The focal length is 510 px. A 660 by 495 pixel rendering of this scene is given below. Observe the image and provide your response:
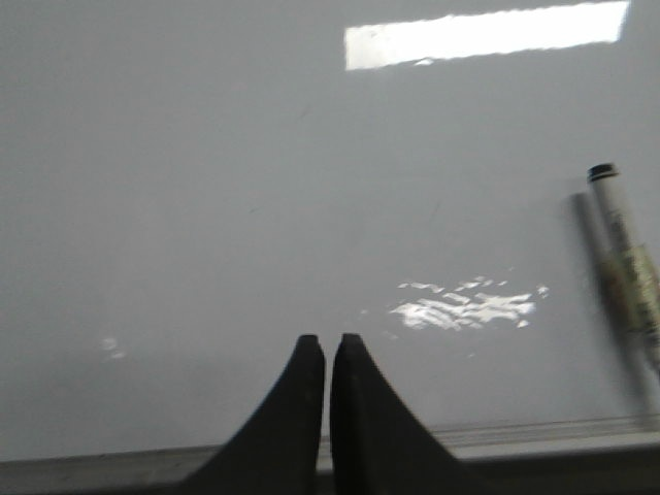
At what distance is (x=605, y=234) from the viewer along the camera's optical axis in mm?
302

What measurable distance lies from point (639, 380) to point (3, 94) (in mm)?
421

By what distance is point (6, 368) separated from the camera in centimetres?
29.1

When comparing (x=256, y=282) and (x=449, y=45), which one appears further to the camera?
(x=449, y=45)

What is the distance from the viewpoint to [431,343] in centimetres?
29.2

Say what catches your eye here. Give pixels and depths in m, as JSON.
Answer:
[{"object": "whiteboard", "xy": [206, 206], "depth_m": 0.310}, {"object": "marker", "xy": [626, 258], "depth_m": 0.281}]

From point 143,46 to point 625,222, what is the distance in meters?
0.315

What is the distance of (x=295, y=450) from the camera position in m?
0.070

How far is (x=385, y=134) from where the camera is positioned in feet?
1.044

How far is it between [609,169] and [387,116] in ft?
0.434

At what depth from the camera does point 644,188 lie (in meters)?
0.309

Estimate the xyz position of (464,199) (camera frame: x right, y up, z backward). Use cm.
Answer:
(8.1, 1.7, -30.8)

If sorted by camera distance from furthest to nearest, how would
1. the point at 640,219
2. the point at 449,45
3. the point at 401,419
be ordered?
the point at 449,45 → the point at 640,219 → the point at 401,419

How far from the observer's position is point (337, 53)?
33.2 cm

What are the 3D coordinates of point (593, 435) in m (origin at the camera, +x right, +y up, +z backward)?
(0.142, -0.113, -0.278)

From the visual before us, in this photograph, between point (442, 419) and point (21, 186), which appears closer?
point (442, 419)

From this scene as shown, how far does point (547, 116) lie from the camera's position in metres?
0.319

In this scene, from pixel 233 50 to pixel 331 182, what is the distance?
112 millimetres
